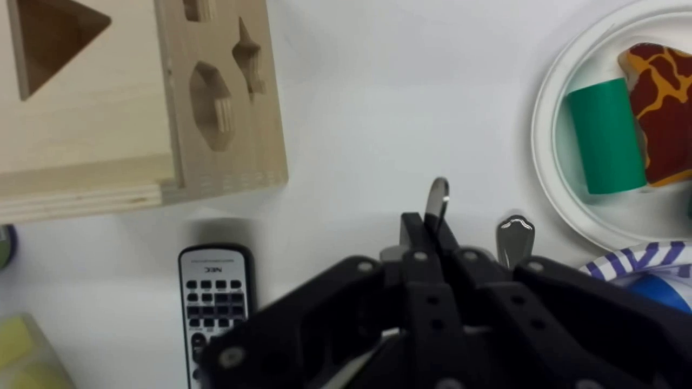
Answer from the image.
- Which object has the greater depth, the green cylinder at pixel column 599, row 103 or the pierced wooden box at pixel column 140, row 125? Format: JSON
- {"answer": "green cylinder"}
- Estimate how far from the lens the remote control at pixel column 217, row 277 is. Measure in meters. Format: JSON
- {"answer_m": 0.257}
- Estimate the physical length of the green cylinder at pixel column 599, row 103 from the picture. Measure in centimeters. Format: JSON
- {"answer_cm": 6.0}
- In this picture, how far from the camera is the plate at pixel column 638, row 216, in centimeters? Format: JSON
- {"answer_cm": 24.0}
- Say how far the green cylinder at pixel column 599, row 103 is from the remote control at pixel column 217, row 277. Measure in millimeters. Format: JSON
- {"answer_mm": 248}
